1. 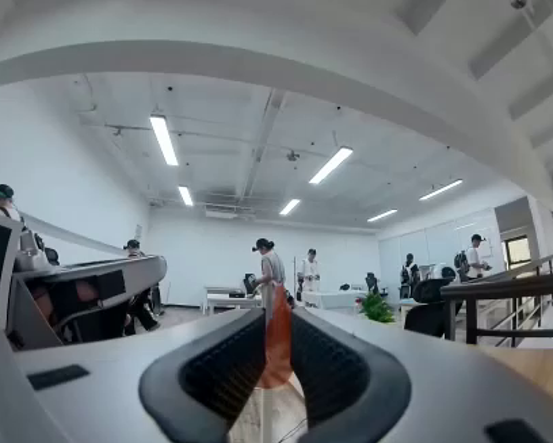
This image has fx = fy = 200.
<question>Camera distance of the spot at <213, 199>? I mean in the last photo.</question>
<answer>5.94 m</answer>
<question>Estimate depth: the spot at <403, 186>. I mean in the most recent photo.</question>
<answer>5.48 m</answer>
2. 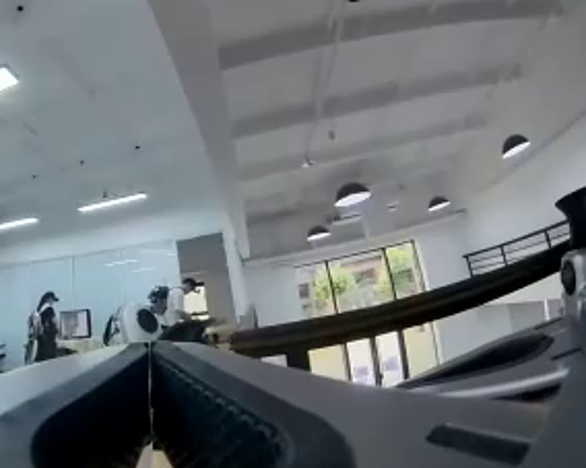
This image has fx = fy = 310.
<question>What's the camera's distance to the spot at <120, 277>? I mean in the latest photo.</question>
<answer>4.98 m</answer>
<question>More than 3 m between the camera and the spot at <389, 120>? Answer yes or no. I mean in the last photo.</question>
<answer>Yes</answer>
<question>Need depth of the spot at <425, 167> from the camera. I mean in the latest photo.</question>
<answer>7.99 m</answer>
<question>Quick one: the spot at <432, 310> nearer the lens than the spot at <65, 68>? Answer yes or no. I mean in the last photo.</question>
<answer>Yes</answer>
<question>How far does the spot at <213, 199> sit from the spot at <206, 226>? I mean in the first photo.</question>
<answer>0.90 m</answer>
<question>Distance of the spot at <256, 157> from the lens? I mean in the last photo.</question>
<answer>5.81 m</answer>
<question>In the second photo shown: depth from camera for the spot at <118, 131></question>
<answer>3.75 m</answer>
